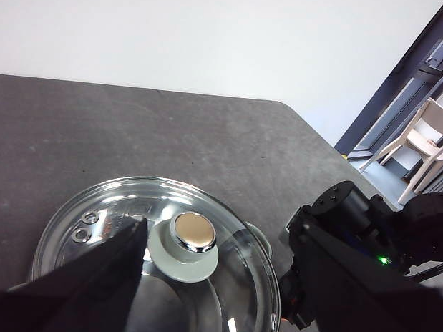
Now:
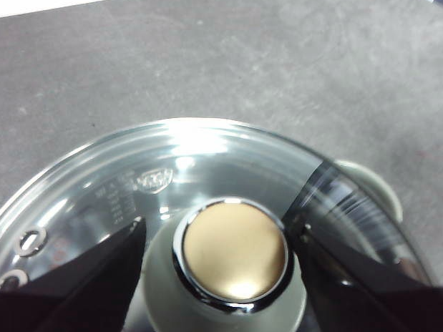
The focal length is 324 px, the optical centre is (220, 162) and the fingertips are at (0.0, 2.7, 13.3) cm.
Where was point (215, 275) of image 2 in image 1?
[188, 235]
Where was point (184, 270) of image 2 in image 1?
[176, 231]
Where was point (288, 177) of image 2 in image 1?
[218, 225]
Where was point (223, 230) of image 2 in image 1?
[192, 222]
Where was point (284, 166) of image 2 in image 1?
[216, 218]
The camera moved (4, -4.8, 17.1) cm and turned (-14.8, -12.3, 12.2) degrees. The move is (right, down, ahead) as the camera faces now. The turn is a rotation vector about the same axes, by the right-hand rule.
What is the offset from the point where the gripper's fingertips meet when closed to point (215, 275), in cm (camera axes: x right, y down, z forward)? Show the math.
Same point in image 1: (188, 235)
Lens distortion: small
With the camera's turn undone = (188, 235) rotated by (14.8, 12.3, -12.2) degrees = (265, 148)
Disparity in y = 148 - 275 = -127 px
Pixels from centre = 148 - 162 = -14 px
Depth = (focal length * move down - pixels from centre * move ahead) / disparity = (324 * (-4.8) - (-14) * 17.1) / (-127) = (-1555.2 - (-239.4)) / (-127) = -1315.8 / (-127) = 10.4 cm
Right of the camera = (x - centre x) * depth / focal length = (215 - 220) * 10.4 / 324 = -0.2 cm
Down from the camera = (y - centre y) * depth / focal length = (275 - 162) * 10.4 / 324 = 3.6 cm
Offset = (right, down, depth) - fingertips = (-0.2, 3.6, 10.4) - (0.0, 2.7, 13.3) = (-0.2, 0.9, -2.9) cm
Would the fingertips close on that exact spot? maybe
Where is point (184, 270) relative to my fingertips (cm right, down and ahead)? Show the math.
Same point in image 1: (176, 231)
Lens distortion: small
With the camera's turn undone = (176, 231) rotated by (14.8, 12.3, -12.2) degrees = (252, 147)
Disparity in y = 147 - 270 = -123 px
Pixels from centre = 147 - 162 = -15 px
Depth = (focal length * move down - pixels from centre * move ahead) / disparity = (324 * (-4.8) - (-15) * 17.1) / (-123) = (-1555.2 - (-256.5)) / (-123) = -1298.7 / (-123) = 10.6 cm
Right of the camera = (x - centre x) * depth / focal length = (184 - 220) * 10.6 / 324 = -1.2 cm
Down from the camera = (y - centre y) * depth / focal length = (270 - 162) * 10.6 / 324 = 3.5 cm
Offset = (right, down, depth) - fingertips = (-1.2, 3.5, 10.6) - (0.0, 2.7, 13.3) = (-1.2, 0.8, -2.7) cm
Would the fingertips close on that exact spot? maybe
